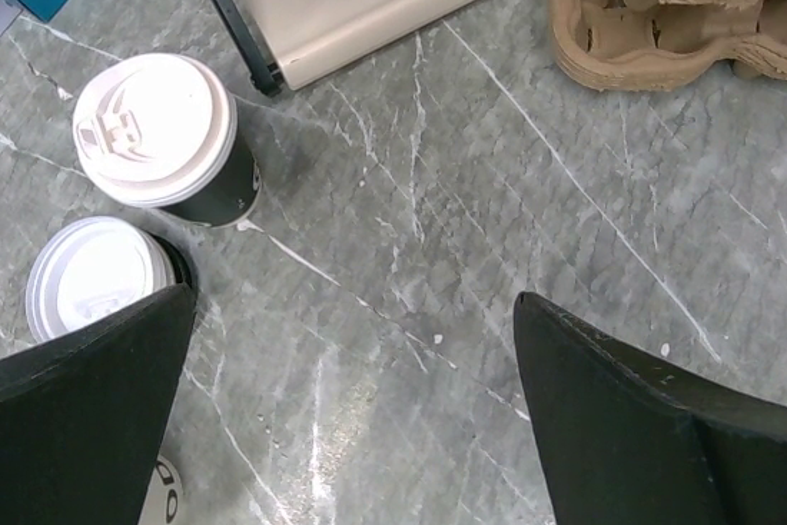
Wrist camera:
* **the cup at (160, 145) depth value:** 30 cm
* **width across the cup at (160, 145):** 10 cm
